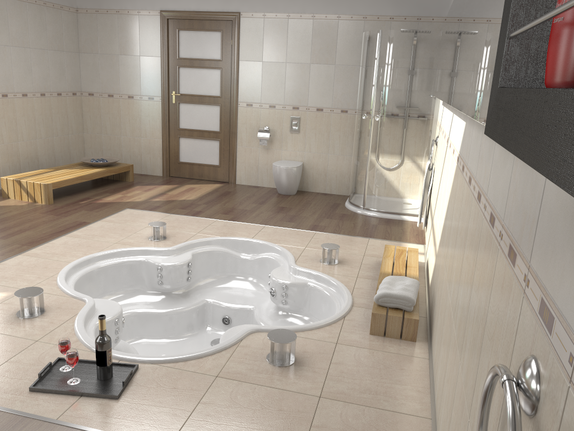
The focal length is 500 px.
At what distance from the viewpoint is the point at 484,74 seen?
124 centimetres

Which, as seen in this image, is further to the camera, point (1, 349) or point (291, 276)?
point (291, 276)

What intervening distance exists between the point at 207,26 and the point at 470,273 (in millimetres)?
5465

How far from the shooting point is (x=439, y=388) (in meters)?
2.16

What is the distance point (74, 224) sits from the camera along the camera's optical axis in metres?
4.55

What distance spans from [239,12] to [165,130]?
1798mm

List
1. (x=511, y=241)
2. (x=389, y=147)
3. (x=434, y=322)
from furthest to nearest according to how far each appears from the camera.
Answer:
(x=389, y=147), (x=434, y=322), (x=511, y=241)

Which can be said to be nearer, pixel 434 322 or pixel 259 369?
pixel 259 369

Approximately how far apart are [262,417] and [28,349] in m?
1.28

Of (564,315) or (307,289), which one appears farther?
(307,289)

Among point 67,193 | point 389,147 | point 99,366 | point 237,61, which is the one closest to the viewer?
point 99,366

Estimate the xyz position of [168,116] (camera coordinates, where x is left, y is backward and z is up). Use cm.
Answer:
(158, -662, 132)

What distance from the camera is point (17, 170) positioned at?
5.88m

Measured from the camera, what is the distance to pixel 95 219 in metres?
4.72

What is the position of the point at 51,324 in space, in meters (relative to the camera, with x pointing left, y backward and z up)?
(1.31, -2.77, -0.60)

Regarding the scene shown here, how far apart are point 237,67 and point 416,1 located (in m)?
2.23

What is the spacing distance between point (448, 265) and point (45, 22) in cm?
583

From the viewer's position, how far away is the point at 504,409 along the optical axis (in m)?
0.99

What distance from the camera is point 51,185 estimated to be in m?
5.15

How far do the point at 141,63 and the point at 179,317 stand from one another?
157 inches

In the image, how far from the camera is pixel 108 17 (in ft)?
21.3

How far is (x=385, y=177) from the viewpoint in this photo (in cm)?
525

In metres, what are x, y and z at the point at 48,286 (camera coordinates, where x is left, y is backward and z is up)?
(1.55, -3.24, -0.46)
